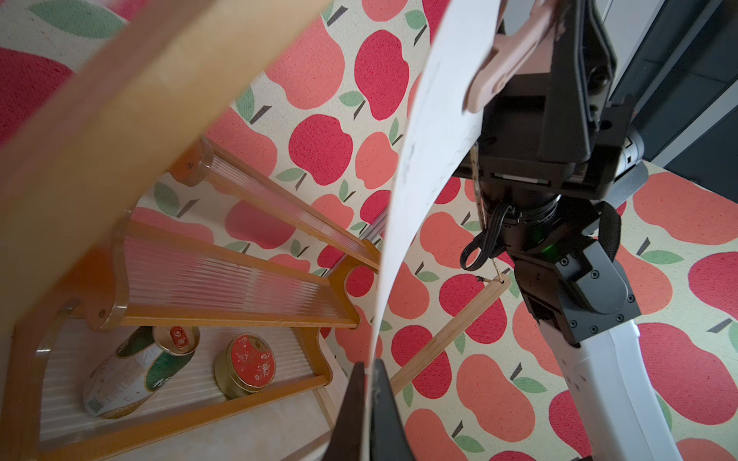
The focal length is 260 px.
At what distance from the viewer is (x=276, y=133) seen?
1.578ft

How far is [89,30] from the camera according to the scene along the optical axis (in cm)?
27.2

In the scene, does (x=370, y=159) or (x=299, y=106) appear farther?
(x=370, y=159)

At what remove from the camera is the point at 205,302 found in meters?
0.313

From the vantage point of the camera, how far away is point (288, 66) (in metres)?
0.426

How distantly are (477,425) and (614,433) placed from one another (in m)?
0.547

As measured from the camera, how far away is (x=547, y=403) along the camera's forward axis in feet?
1.964

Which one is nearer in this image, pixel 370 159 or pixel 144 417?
pixel 144 417

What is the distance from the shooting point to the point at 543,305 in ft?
0.763

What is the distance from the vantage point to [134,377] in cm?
26.9

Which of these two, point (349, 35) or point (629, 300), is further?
point (349, 35)

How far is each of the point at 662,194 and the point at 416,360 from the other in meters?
0.714

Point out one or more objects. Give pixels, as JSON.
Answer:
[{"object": "postcard", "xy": [431, 120]}]

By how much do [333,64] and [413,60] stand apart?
0.221 m

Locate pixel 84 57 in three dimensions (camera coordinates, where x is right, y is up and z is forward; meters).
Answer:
(-0.306, 0.173, 0.281)

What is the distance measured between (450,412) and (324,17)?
0.862m

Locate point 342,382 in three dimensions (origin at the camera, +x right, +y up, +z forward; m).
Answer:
(-0.059, -0.394, 0.693)

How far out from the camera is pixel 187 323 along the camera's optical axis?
272 millimetres
